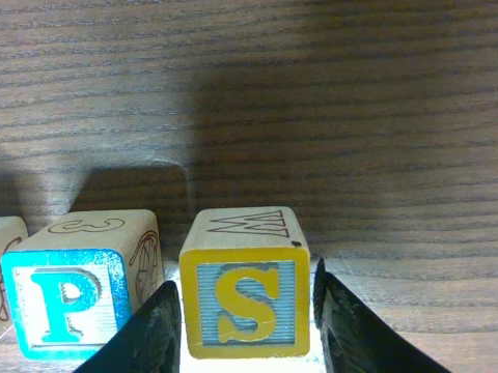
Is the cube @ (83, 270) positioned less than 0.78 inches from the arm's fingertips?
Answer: No.
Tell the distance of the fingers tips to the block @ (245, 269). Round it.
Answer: About 1 inch.
